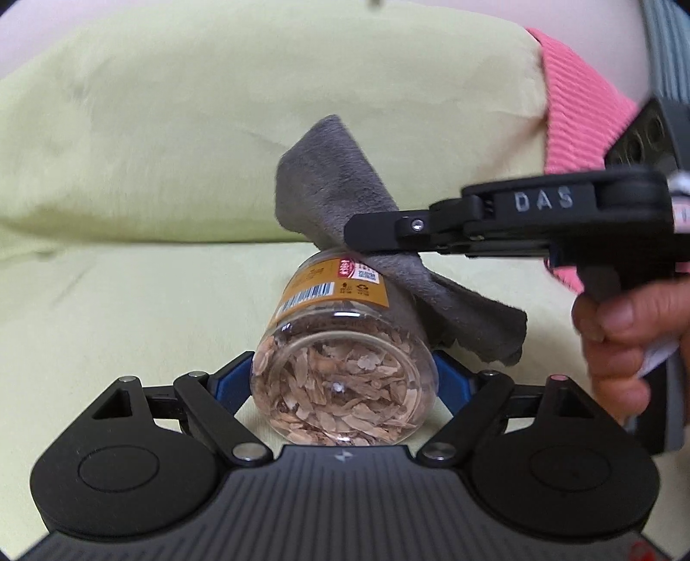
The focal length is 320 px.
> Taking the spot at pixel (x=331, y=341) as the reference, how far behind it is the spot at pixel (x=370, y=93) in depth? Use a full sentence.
The extra depth of the spot at pixel (x=370, y=93) over the spot at pixel (x=331, y=341) is 8.2 inches.
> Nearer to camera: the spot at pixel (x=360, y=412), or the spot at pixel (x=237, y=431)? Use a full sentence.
In the comparison between the spot at pixel (x=360, y=412) and the spot at pixel (x=237, y=431), the closer to the camera is the spot at pixel (x=237, y=431).
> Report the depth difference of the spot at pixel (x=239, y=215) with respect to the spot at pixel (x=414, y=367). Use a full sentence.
Measured from the camera, the spot at pixel (x=239, y=215) sits behind the spot at pixel (x=414, y=367) by 9.6 inches.
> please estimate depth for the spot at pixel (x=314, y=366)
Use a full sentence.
Looking through the camera, the spot at pixel (x=314, y=366) is about 4.5 inches away.
